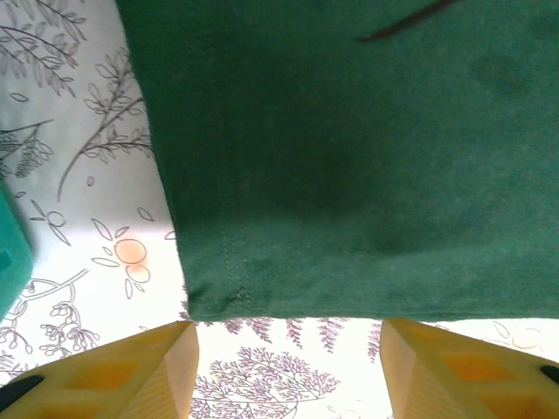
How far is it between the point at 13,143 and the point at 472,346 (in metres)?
0.152

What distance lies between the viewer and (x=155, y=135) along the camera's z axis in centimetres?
11.1

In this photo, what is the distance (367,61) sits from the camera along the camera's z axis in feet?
0.313

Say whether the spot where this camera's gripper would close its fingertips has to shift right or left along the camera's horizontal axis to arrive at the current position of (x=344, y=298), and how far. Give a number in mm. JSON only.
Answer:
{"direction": "right", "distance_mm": 22}

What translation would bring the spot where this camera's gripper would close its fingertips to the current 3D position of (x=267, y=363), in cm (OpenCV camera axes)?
(-0.8, 3.2, 5.3)

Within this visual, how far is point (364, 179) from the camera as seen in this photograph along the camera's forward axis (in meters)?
0.109

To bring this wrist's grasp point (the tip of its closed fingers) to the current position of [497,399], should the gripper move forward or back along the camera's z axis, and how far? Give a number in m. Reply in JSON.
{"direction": "back", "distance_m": 0.036}

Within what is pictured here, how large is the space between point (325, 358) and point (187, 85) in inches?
4.64

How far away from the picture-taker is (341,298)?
0.425 feet

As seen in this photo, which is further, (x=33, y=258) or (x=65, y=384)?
(x=33, y=258)

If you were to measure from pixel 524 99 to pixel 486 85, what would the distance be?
0.012 m

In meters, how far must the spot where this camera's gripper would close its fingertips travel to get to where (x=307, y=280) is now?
0.036

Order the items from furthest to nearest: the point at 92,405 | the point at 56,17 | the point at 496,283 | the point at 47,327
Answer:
1. the point at 47,327
2. the point at 496,283
3. the point at 56,17
4. the point at 92,405

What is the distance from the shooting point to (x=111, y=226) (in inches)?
5.02

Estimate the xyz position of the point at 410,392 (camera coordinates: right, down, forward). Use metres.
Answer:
(0.028, 0.039, 0.073)

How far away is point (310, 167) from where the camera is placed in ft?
0.360

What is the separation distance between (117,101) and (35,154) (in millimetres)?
39

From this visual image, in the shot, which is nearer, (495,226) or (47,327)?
(495,226)

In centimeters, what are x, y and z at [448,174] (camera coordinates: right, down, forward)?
(5.2, -1.1, 10.7)

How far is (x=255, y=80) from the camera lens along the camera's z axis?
0.332 feet

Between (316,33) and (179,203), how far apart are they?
0.070 metres

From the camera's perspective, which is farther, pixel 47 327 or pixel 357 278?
pixel 47 327

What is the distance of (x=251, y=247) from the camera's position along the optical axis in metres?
0.125

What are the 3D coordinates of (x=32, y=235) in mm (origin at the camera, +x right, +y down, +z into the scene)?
(-98, 10, 133)

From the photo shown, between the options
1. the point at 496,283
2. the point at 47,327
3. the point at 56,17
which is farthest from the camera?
the point at 47,327

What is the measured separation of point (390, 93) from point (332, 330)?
91 mm

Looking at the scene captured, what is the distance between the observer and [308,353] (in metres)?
0.142
